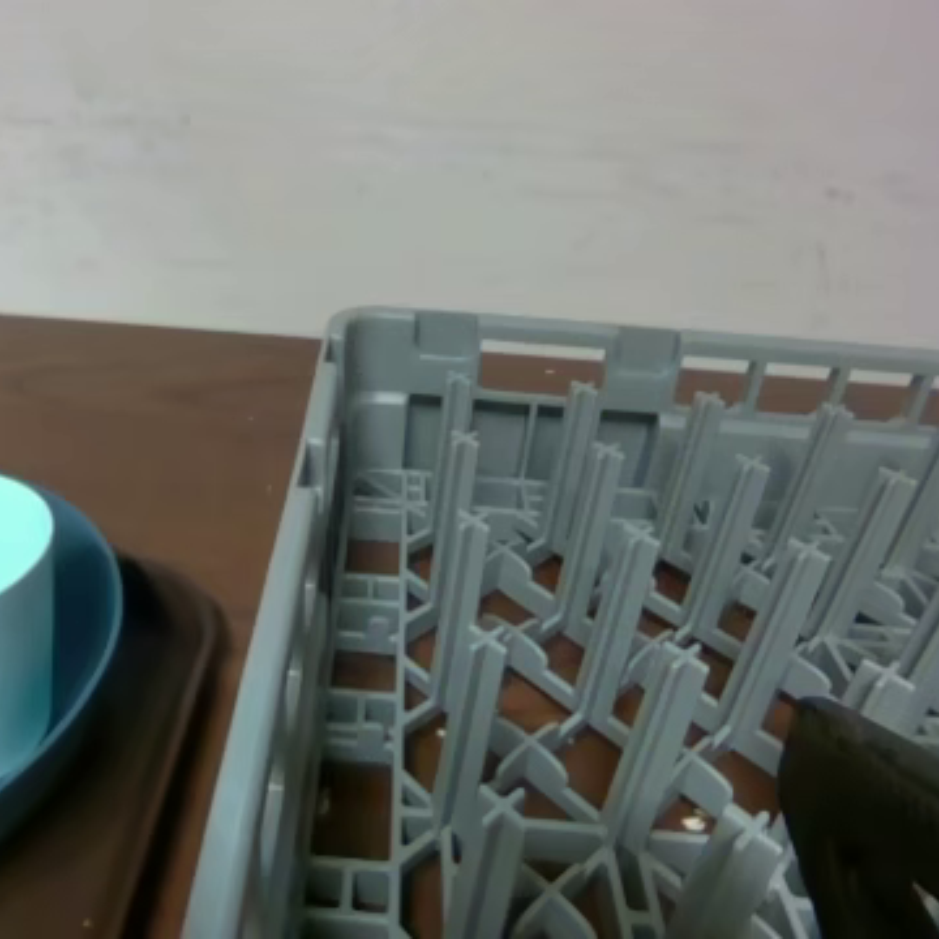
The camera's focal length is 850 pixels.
Operator: alignment move for the brown tray at x=53, y=888?
Robot: 87 millimeters left / 143 millimeters down
Operator: Quick check: fingertips to the brown tray at x=53, y=888, along the approach axis, how far?
Robot: 100 millimeters
